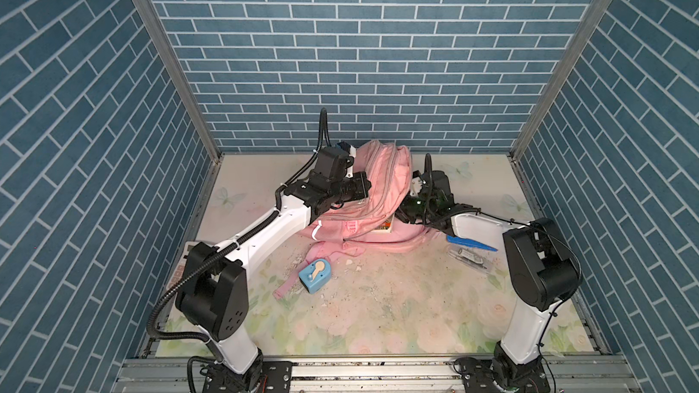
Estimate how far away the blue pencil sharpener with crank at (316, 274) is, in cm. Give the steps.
Edges: (302, 284), (330, 264)
True span ≈ 8.8 cm
Span in the image = √((330 - 302)² + (284 - 264)²) = 34 px
Focal length ≈ 320 px
Distance = focal length × true span / span in the image = 320 × 8.8 / 34 = 82.8 cm
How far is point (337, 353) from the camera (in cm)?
79.0
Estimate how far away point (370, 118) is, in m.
1.14
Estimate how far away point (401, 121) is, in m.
1.15
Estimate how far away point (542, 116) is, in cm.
111.8
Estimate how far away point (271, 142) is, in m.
1.24
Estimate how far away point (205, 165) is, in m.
1.21
